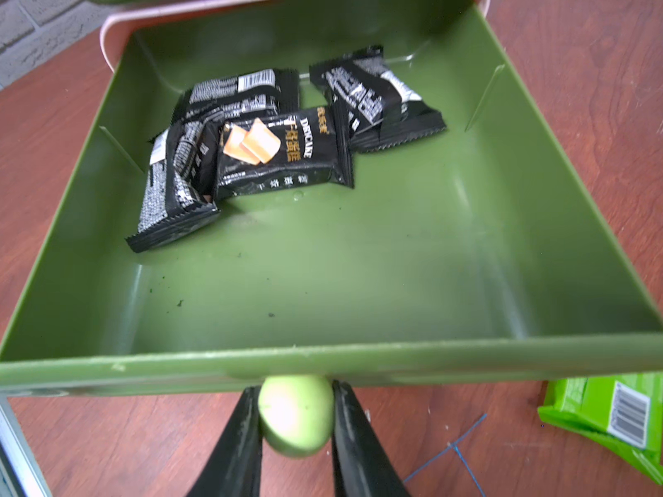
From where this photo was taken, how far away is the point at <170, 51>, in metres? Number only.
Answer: 0.158
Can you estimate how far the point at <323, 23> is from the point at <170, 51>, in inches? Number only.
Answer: 3.7
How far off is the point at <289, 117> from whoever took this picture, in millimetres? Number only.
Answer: 155
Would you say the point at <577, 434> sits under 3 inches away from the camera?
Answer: No
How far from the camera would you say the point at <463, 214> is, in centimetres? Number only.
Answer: 14.2
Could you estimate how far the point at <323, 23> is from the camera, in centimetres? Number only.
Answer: 16.7
